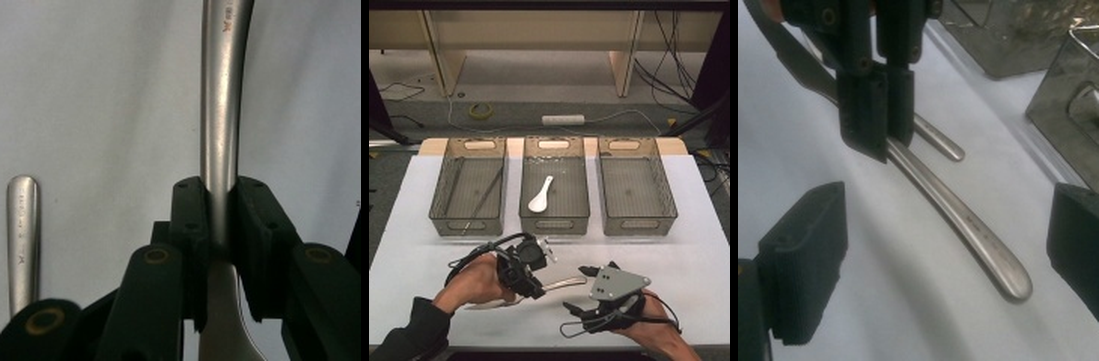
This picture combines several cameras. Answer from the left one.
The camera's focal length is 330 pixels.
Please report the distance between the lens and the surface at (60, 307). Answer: That's 58 mm.
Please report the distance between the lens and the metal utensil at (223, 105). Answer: That's 88 mm.
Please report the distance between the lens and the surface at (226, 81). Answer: That's 88 mm.
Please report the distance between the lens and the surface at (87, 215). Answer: That's 152 mm.
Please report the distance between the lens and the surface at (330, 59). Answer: That's 168 mm.
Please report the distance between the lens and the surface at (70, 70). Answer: That's 153 mm.
